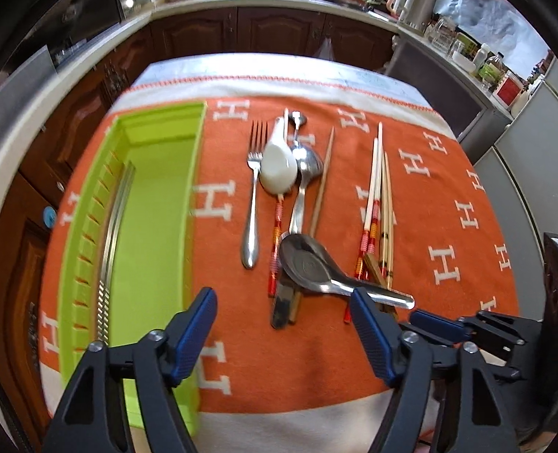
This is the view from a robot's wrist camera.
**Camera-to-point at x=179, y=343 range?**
7.0 cm

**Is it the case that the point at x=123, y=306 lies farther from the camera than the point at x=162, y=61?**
no

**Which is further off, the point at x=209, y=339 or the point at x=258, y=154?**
the point at x=258, y=154

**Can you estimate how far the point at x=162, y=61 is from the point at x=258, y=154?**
93.9 cm

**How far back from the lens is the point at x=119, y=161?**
21.0 cm

